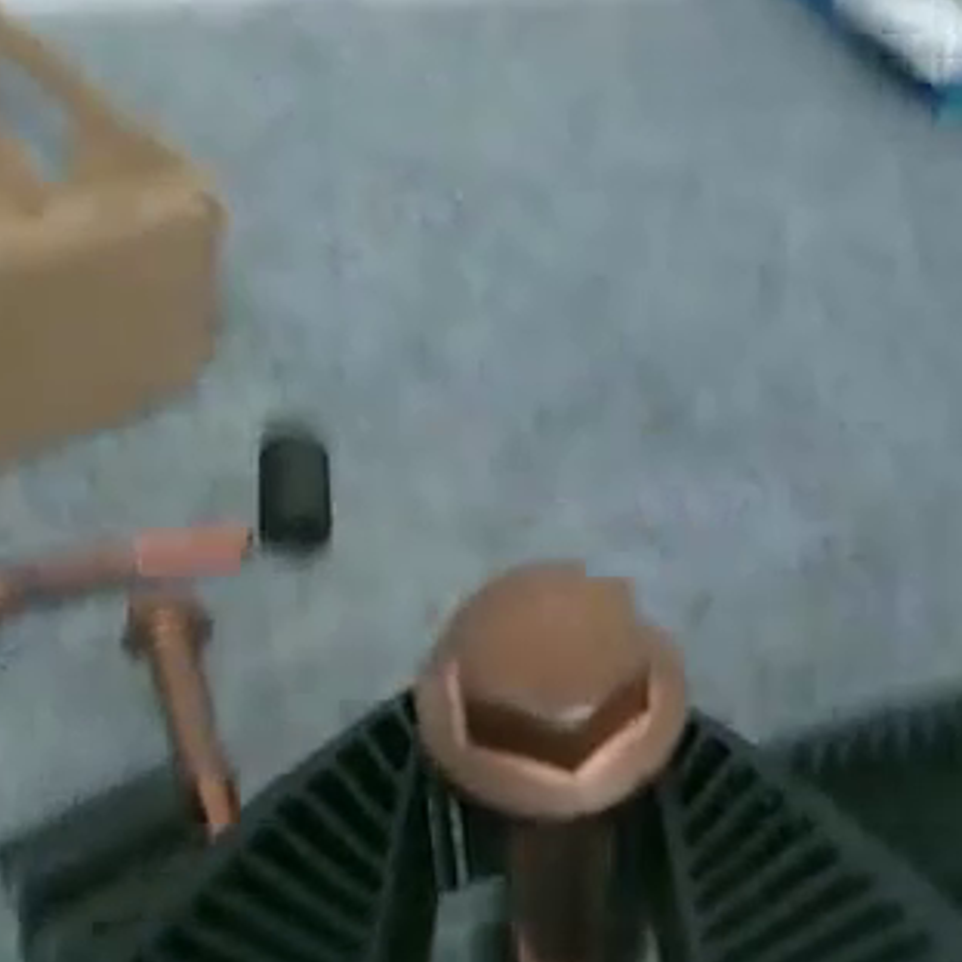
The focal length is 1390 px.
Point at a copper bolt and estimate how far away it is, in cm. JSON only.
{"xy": [164, 633], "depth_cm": 31.4}
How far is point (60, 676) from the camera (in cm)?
31.4
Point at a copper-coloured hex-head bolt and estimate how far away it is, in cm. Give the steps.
Pixel: (550, 692)
Edges: (481, 801), (685, 714)
Size in the image = √((685 - 481)² + (801 - 714)²) = 222 px
Actual size ≈ 1.7 cm
Depth = focal length × actual size / size in the image = 1390 × 1.7 / 222 = 10.6 cm
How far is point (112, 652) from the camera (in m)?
0.322
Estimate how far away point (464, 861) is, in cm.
11.5
